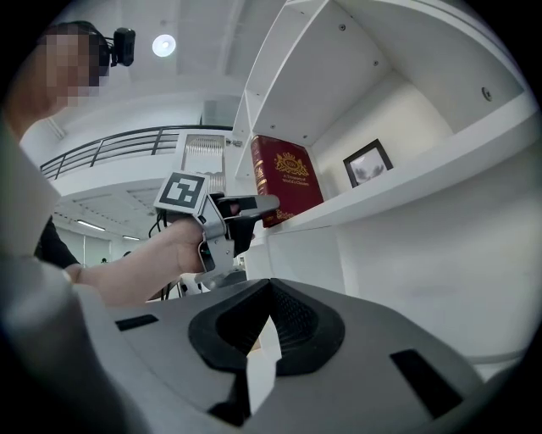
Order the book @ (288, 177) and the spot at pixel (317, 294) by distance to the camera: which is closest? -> The spot at pixel (317, 294).
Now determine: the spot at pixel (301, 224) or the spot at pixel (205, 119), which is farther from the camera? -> The spot at pixel (205, 119).
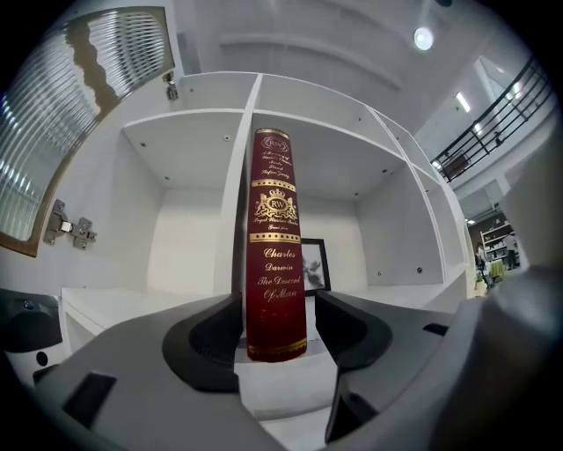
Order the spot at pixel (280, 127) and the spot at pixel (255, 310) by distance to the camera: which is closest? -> The spot at pixel (255, 310).
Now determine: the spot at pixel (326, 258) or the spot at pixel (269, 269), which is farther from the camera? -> The spot at pixel (326, 258).
